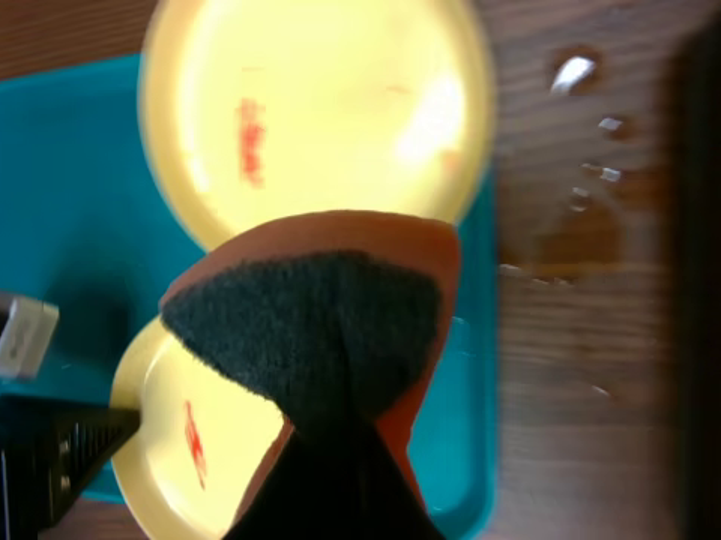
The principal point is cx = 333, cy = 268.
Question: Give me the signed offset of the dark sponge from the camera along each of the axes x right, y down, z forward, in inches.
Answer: [-0.1, 0.4, 3.2]

